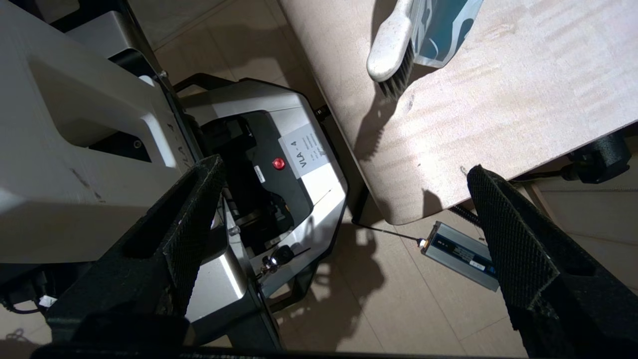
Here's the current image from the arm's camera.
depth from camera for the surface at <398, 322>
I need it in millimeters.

about 905 millimeters

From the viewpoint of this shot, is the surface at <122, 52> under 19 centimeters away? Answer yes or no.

no

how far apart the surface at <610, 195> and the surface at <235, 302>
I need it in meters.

about 0.716 meters

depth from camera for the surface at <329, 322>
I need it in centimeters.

about 93.5 centimeters

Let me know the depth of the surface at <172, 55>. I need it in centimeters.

about 105.9 centimeters

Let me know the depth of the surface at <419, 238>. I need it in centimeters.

about 91.1 centimeters

